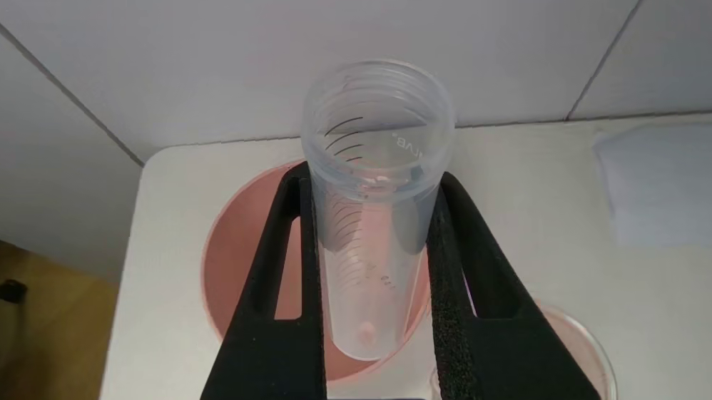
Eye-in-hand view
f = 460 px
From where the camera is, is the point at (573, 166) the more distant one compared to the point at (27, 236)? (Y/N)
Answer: N
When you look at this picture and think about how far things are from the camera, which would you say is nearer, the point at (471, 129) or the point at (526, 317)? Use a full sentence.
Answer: Weighing the point at (471, 129) against the point at (526, 317) for camera distance, the nearer is the point at (526, 317).
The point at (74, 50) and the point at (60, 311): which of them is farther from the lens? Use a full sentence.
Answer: Of the point at (74, 50) and the point at (60, 311), the more distant from the viewpoint is the point at (60, 311).
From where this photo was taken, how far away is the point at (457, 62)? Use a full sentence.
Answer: The point at (457, 62) lies at roughly 334 millimetres from the camera.
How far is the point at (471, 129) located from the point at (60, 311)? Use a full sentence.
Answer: Taking depth into account, the point at (471, 129) and the point at (60, 311) are 1221 millimetres apart.
